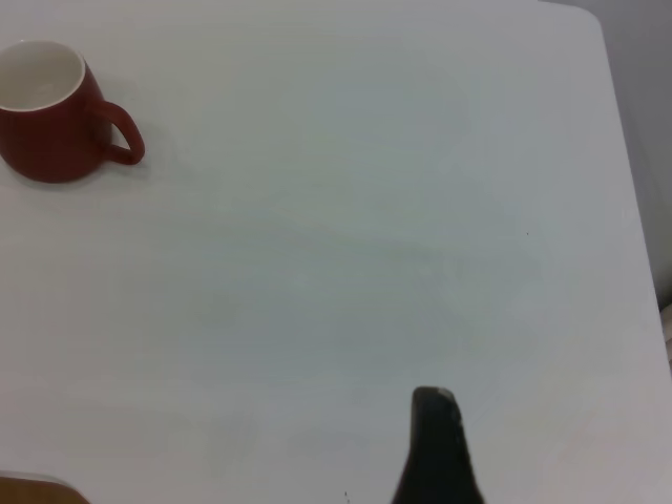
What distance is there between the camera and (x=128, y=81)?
0.620 meters

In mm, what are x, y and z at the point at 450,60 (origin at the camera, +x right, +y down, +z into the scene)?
(126, -206, 670)

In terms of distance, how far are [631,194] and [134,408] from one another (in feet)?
1.549

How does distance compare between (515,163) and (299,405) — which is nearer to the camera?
(299,405)

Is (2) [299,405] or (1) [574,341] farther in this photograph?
(1) [574,341]

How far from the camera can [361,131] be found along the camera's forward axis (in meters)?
0.612

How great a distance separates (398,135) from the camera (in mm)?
612

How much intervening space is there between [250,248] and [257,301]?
0.166 feet

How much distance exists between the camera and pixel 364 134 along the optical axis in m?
0.610

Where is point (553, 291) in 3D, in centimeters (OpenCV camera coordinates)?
(18.7, 2.9, 53.9)

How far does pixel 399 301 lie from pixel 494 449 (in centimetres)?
13.3

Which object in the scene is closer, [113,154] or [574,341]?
[574,341]

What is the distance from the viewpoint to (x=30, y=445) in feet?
1.456

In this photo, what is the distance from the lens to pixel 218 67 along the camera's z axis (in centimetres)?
63.8

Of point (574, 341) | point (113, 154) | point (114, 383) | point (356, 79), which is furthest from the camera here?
point (356, 79)

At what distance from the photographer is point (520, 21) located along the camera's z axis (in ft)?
2.328

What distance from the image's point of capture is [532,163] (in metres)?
0.608

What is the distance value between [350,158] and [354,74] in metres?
0.108

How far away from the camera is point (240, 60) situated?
646mm

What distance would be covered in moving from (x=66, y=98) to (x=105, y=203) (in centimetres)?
9.7

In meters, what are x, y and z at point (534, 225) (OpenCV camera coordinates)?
(0.182, -0.029, 0.572)

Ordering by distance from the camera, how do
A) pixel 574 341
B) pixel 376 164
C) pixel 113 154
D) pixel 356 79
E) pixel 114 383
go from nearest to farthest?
pixel 114 383, pixel 574 341, pixel 113 154, pixel 376 164, pixel 356 79

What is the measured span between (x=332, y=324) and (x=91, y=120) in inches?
9.91
